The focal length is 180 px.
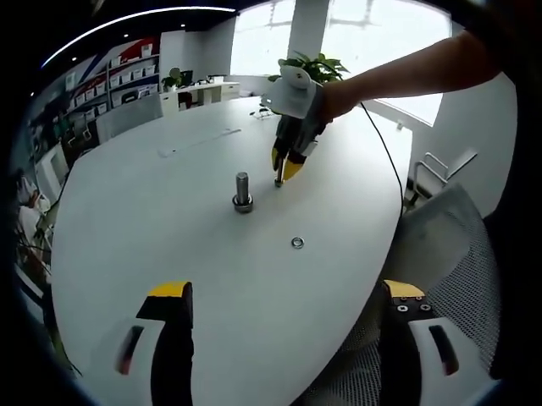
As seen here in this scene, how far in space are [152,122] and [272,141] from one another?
2.503 feet

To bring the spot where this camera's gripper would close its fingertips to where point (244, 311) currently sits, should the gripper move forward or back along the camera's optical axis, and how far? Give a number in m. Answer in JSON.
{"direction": "forward", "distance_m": 0.061}

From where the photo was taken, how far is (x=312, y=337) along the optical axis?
0.161m

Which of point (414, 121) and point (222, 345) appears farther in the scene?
point (414, 121)

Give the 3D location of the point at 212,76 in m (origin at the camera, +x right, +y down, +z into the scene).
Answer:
(-1.320, -2.487, 2.554)

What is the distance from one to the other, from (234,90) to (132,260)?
3350 mm

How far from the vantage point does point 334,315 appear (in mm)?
182

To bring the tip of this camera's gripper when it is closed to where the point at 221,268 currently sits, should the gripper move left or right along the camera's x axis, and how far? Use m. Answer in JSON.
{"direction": "left", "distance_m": 0.082}

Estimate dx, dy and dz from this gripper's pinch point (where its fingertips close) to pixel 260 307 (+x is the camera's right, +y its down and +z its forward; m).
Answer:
(-0.028, 0.058, 0.068)

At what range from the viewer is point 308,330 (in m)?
0.167

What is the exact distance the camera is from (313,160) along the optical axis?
18.33 inches

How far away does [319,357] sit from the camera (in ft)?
0.464

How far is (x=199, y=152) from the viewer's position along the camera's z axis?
1.455 feet

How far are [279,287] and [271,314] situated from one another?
0.037 metres

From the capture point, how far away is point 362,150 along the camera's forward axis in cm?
58.7

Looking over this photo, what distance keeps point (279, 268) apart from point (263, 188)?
0.173 metres

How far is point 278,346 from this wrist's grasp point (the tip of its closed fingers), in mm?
98

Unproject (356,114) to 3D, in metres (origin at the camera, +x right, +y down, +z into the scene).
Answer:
(0.620, -0.761, 1.239)

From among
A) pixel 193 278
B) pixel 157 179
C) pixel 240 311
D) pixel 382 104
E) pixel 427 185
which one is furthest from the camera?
pixel 382 104

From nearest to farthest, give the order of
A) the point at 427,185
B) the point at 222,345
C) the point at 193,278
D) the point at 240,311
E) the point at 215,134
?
the point at 222,345, the point at 240,311, the point at 193,278, the point at 215,134, the point at 427,185

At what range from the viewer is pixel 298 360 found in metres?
0.138

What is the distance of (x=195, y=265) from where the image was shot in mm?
211

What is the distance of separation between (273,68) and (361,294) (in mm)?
3317

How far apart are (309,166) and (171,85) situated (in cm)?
302.5

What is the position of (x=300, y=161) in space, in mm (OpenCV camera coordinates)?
(32, -78, 301)

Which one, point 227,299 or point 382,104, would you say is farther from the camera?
point 382,104

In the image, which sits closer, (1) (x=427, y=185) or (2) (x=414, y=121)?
(1) (x=427, y=185)
